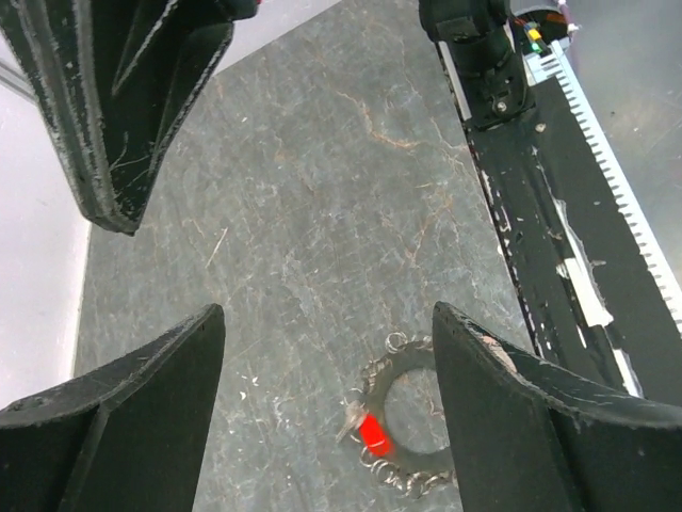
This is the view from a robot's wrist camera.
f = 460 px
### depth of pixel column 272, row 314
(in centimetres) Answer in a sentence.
The distance from the camera to pixel column 272, row 314 is 60.5 cm.

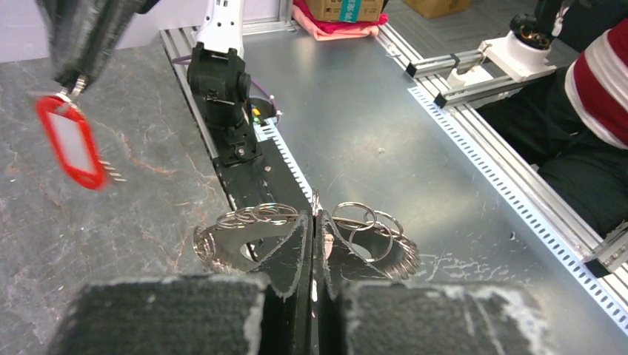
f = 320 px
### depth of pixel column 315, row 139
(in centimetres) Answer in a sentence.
The distance from the camera to pixel column 315, row 139 is 60.2 cm.

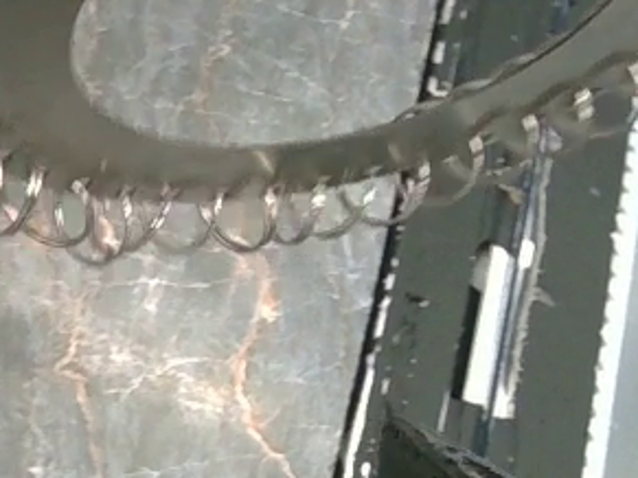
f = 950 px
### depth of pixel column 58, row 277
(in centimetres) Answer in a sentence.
The distance from the camera to pixel column 58, row 277 is 30.3 cm.

